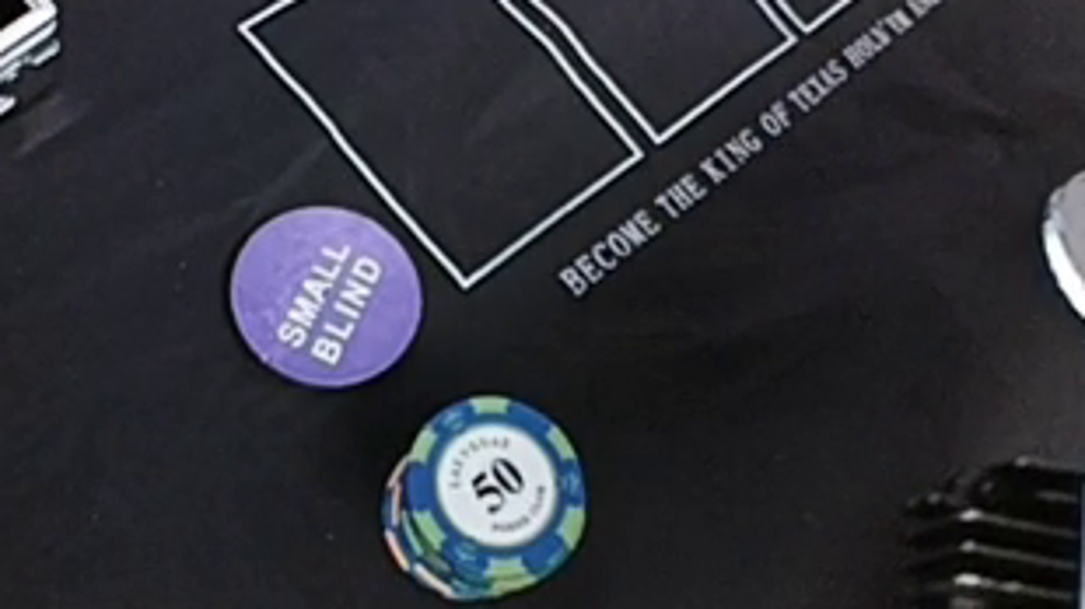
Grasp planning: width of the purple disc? approx. 1.8 inches
